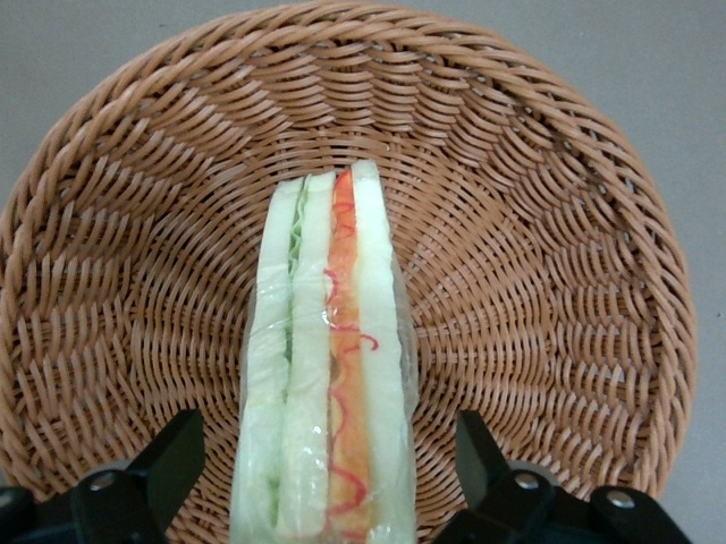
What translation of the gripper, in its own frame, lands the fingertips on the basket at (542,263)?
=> right 10.0 cm, up 5.0 cm, forward 6.2 cm
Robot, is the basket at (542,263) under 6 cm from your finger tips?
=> no
